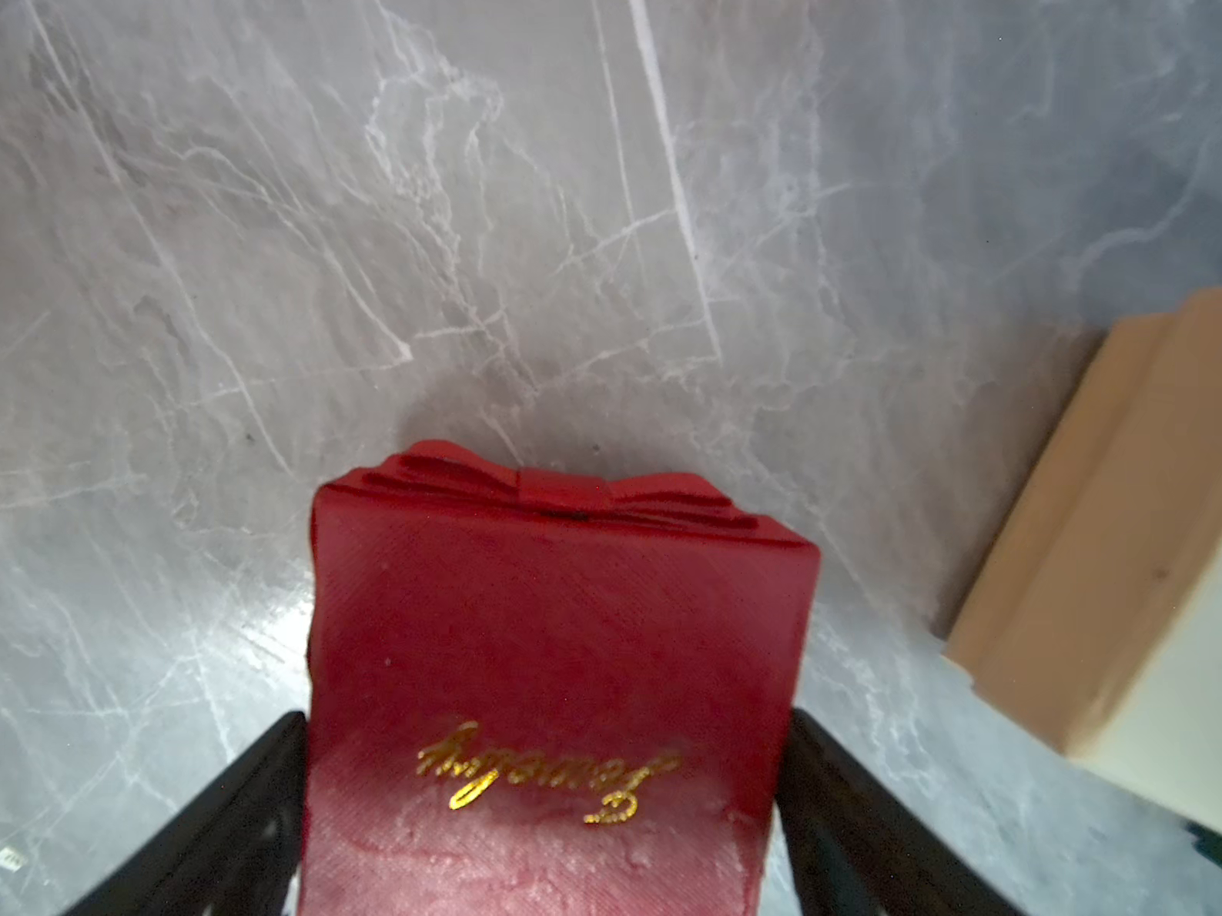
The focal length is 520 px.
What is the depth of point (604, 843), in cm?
8.6
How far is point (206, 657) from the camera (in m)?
0.122
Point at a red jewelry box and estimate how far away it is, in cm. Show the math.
Location: (556, 641)
Edge pixels: (312, 677), (791, 691)
Size in pixels = √((791 - 312)² + (691 - 677)²) = 479 px
Actual size ≈ 7.8 cm
Distance = focal length · actual size / size in pixels = 520 · 7.8 / 479 = 8.5 cm
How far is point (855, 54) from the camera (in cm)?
11.0
